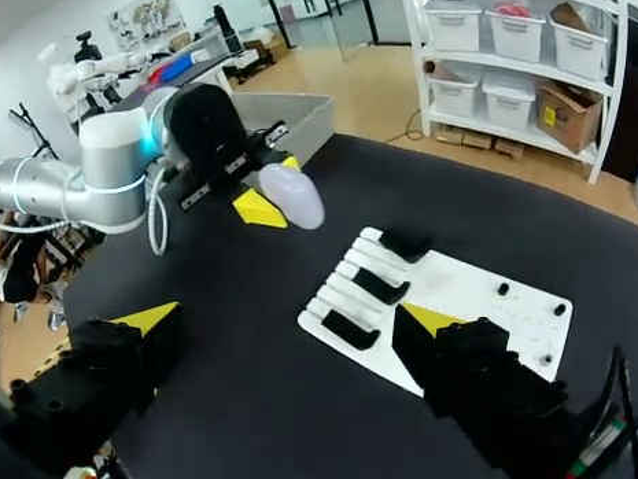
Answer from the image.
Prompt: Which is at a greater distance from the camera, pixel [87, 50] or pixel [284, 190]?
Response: pixel [87, 50]

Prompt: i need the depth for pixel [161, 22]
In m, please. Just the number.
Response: 2.80

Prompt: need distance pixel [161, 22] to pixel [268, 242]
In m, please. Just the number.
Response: 4.41

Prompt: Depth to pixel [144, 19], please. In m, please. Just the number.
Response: 2.60

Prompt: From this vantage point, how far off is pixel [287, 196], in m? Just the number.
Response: 0.20

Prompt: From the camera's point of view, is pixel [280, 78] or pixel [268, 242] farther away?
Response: pixel [280, 78]

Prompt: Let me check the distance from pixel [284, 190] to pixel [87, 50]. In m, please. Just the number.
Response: 3.55

